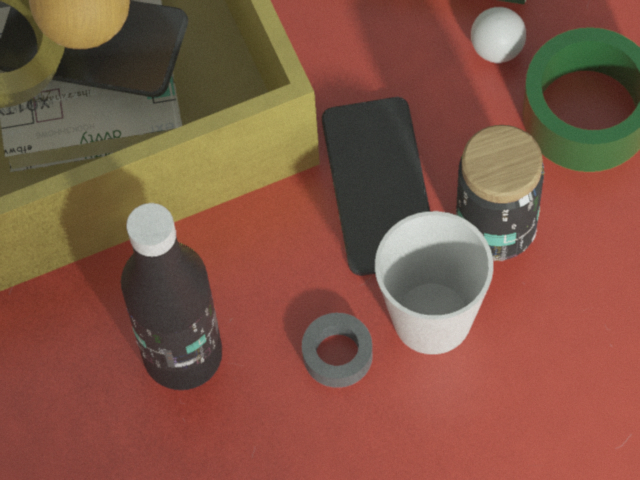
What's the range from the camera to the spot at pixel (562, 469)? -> About 1.59m.
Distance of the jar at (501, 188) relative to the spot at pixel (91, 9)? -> About 0.32m.
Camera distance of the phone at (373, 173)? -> About 1.68m.
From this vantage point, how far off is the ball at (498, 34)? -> About 1.69m.
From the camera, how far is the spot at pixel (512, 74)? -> About 1.72m.
